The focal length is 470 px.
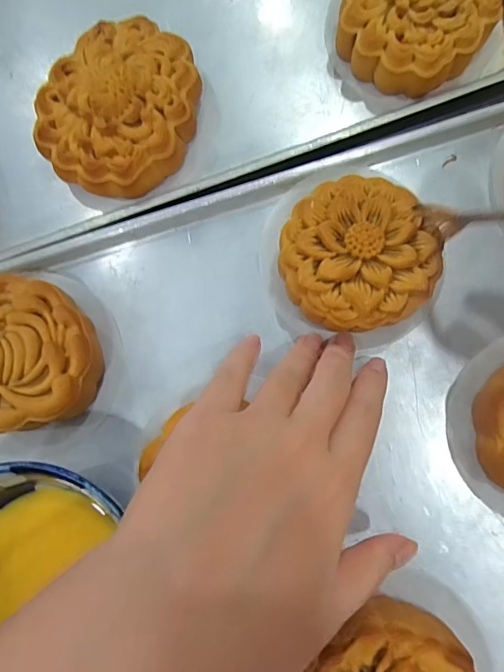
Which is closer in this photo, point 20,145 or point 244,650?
point 244,650

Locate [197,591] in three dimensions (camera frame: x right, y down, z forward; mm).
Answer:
(-14, 67, 124)

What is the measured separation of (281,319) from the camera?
0.249m

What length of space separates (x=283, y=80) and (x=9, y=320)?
196 mm

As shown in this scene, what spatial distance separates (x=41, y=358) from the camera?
0.218 m

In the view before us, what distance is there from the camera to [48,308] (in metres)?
0.224

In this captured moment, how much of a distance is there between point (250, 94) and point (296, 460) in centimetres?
21.0

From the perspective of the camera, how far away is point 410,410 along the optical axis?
0.802ft

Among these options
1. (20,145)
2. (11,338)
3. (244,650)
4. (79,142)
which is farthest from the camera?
(20,145)

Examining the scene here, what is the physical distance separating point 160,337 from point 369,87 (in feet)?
0.594

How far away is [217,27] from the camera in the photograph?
273mm

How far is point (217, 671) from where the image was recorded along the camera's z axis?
0.119 metres

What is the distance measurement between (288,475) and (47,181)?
21.3 cm

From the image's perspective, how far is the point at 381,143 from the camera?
0.256 meters

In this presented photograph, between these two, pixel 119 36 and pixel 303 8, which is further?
pixel 303 8

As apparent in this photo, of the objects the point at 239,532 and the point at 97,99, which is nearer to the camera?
the point at 239,532

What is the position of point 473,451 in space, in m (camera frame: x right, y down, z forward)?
(0.111, 0.058, 0.235)

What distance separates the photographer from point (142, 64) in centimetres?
23.9

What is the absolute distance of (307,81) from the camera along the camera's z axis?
0.872ft

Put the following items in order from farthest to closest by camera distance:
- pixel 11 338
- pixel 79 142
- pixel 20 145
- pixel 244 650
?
pixel 20 145 > pixel 79 142 > pixel 11 338 > pixel 244 650

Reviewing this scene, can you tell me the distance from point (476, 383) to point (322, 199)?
0.122m

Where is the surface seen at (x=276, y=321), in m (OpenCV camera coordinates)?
(0.013, -0.008, 0.249)

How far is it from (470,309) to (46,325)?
21.3 centimetres
